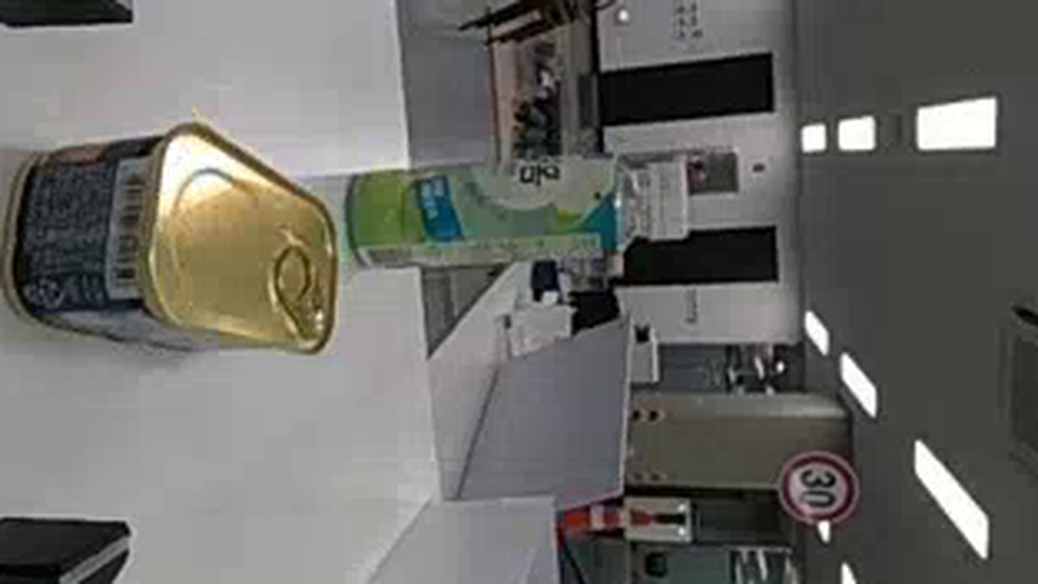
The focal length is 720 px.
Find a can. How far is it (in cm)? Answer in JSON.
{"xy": [170, 250], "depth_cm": 18.5}
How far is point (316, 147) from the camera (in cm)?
37.7
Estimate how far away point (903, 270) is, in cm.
574.1
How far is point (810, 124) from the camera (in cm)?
935.1
